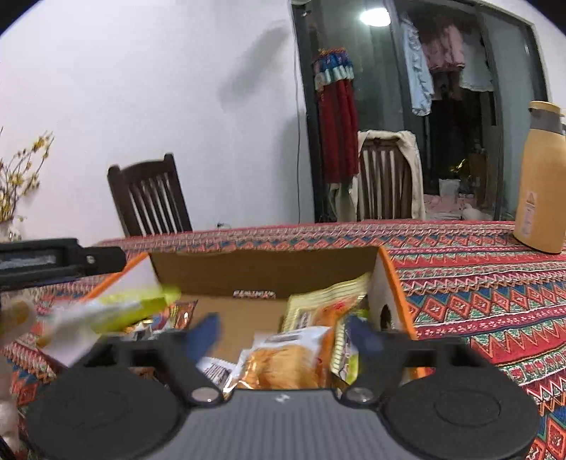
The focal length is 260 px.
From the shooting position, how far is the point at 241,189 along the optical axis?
1836 millimetres

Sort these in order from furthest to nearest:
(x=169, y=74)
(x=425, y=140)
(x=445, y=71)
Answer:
(x=425, y=140), (x=445, y=71), (x=169, y=74)

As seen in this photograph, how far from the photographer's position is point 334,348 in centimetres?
18.3

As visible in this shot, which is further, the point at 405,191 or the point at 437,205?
the point at 437,205

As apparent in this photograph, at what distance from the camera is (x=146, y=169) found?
0.908 meters

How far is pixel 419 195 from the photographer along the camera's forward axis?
1388 mm

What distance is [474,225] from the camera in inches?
19.65

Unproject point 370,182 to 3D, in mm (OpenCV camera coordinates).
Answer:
(500, -419, 1425)

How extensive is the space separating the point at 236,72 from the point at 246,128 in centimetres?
43.6

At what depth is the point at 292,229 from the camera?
1.894ft

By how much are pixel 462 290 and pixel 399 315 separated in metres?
0.192

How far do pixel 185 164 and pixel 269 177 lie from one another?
27.41 inches

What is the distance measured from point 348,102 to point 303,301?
1289mm

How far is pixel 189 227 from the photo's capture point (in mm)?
1176

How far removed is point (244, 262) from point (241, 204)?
1622mm

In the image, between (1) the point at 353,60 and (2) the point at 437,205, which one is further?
(2) the point at 437,205

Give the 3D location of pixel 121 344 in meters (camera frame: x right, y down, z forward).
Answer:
(-0.055, 0.030, 0.073)

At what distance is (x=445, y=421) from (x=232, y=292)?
1.071 feet

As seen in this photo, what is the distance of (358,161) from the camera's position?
133.5 centimetres

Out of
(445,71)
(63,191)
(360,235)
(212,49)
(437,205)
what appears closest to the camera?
(360,235)

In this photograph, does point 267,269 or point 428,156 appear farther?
point 428,156

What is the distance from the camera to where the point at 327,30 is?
139.5 centimetres

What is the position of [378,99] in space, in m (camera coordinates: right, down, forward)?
(0.687, -1.130, 1.585)
